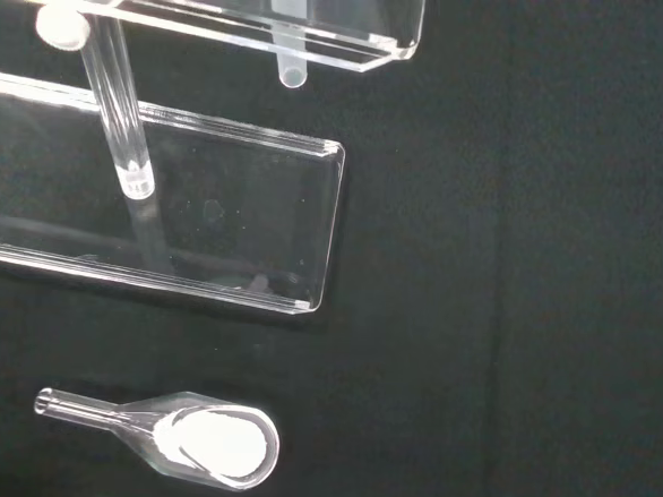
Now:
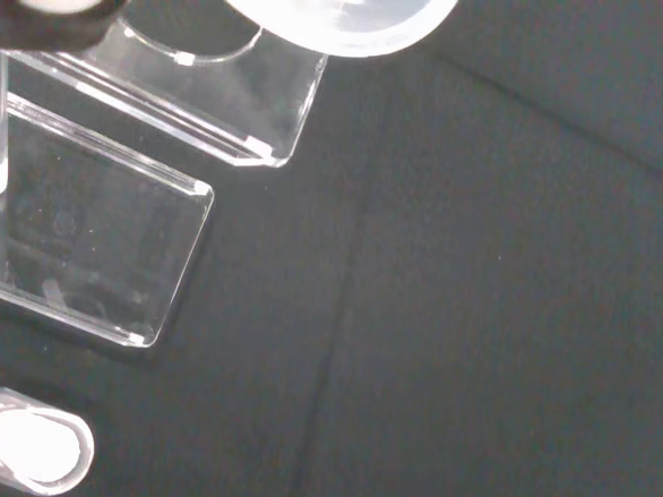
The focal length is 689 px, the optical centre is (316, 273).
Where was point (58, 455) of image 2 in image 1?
[246, 448]
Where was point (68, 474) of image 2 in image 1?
[260, 467]
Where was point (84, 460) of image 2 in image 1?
[271, 450]
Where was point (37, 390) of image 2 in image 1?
[217, 389]
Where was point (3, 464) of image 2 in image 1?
[198, 465]
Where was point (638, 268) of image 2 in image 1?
out of view
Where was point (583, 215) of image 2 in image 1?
out of view
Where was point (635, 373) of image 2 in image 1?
out of view
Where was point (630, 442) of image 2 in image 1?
out of view
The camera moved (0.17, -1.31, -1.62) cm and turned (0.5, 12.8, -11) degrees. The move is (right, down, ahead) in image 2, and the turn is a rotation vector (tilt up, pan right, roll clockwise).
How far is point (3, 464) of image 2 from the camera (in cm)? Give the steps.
Match in image 1: (198, 465)
Lens distortion: small
Corrected for the turn = (198, 465) rotated by (-0.5, -12.8, 11) degrees = (-8, 442)
Parallax in y = 442 - 464 = -22 px
Pixels from centre = 442 - 273 = 169 px
Depth = (focal length · move down - pixels from centre · move ahead) / parallax = (689 · (-1.31) - 169 · (-1.62)) / (-22) = (-902.59 - (-273.78)) / (-22) = -628.81 / (-22) = 28.6 cm
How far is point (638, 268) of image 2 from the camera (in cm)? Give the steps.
Match in image 1: out of view, so can't triangulate
Depth ≈ 50.1 cm
